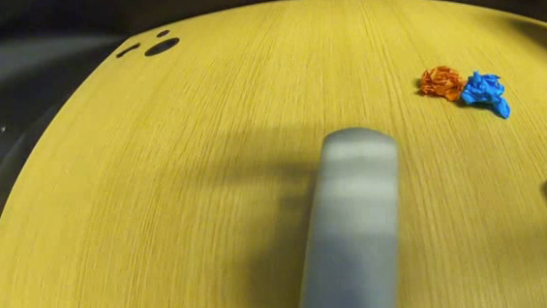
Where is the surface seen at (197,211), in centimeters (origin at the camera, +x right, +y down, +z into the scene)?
(-4.9, 3.9, 19.3)

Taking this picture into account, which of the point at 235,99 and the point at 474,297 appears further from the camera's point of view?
the point at 235,99

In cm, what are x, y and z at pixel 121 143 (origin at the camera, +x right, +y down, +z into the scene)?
(-14.0, -2.0, 26.5)

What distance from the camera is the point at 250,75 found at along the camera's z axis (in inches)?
11.40

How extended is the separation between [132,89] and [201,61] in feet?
0.286

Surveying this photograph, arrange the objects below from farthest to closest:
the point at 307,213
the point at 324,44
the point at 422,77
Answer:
the point at 324,44 → the point at 422,77 → the point at 307,213

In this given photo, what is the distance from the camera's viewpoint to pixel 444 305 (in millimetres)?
120

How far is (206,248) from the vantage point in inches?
6.82

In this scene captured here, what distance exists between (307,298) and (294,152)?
125 mm

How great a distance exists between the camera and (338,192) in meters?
0.123

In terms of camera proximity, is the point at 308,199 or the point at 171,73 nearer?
the point at 308,199

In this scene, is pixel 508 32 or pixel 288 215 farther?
pixel 508 32

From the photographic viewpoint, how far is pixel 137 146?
0.834ft

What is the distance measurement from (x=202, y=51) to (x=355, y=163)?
0.966 ft

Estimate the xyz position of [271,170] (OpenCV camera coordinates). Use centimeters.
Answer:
(-0.1, 1.2, 20.3)

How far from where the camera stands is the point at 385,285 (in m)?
0.098

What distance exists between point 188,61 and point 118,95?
0.300 ft

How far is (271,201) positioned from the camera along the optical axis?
18.6 cm

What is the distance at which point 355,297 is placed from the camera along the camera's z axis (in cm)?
9.4

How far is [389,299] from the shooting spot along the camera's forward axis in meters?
0.095

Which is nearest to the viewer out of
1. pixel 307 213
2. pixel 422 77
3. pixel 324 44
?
pixel 307 213

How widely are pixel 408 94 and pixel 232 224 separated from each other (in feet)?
0.576

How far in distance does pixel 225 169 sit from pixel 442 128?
0.158 m
